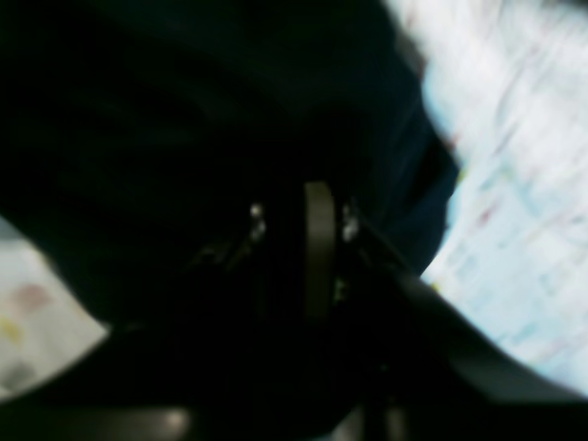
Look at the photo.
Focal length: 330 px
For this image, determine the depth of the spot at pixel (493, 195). ~17.8 centimeters.
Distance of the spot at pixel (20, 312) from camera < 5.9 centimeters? No.
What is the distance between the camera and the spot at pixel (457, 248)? ~16.9 centimeters.
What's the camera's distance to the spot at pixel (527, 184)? ~18.3 centimeters.
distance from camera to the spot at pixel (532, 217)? ~18.0 centimeters.
